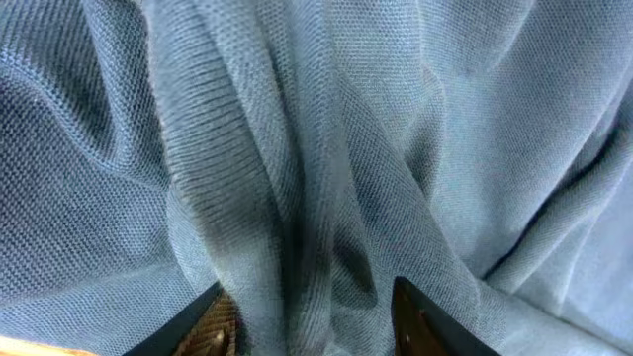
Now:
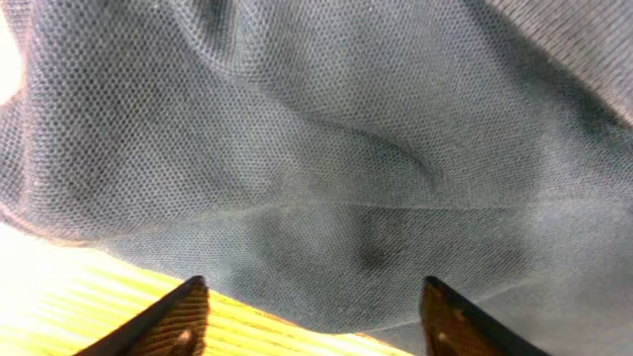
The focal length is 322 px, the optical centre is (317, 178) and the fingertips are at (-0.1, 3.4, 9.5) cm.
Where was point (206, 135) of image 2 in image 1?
[87, 207]
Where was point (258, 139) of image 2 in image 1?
[142, 208]
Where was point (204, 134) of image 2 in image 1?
[85, 207]
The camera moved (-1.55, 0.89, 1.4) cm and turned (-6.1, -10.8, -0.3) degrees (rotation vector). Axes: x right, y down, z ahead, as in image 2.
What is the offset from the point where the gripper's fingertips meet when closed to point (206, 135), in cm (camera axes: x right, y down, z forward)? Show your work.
Match in image 1: (87, 207)
Lens distortion: small
Corrected for the turn = (87, 207) rotated by (6.1, 10.8, 0.3) degrees = (169, 170)
Disparity in x = 169 - 206 = -37 px
Pixels from centre = 169 - 317 = -148 px
Depth = (focal length · move right - pixels from centre · move ahead) / disparity = (322 · (-1.55) - (-148) · 1.4) / (-37) = (-499.1 - (-207.2)) / (-37) = -291.9 / (-37) = 7.9 cm
Right of the camera = (x - centre x) · depth / focal length = (206 - 317) · 7.9 / 322 = -2.7 cm
Down from the camera = (y - centre y) · depth / focal length = (135 - 178) · 7.9 / 322 = -1.1 cm
Offset = (right, down, depth) - fingertips = (-2.7, -1.1, 7.9) - (-0.1, 3.4, 9.5) = (-2.6, -4.5, -1.6) cm
Between the fingers? no
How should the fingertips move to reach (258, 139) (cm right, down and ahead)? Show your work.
Match in image 1: (142, 208)
Lens distortion: small
Corrected for the turn = (142, 208) rotated by (6.1, 10.8, 0.3) degrees = (215, 172)
Disparity in x = 215 - 258 = -43 px
Pixels from centre = 215 - 317 = -102 px
Depth = (focal length · move right - pixels from centre · move ahead) / disparity = (322 · (-1.55) - (-102) · 1.4) / (-43) = (-499.1 - (-142.8)) / (-43) = -356.3 / (-43) = 8.3 cm
Right of the camera = (x - centre x) · depth / focal length = (258 - 317) · 8.3 / 322 = -1.5 cm
Down from the camera = (y - centre y) · depth / focal length = (139 - 178) · 8.3 / 322 = -1.0 cm
Offset = (right, down, depth) - fingertips = (-1.5, -1.0, 8.3) - (-0.1, 3.4, 9.5) = (-1.4, -4.4, -1.2) cm
Between the fingers? no
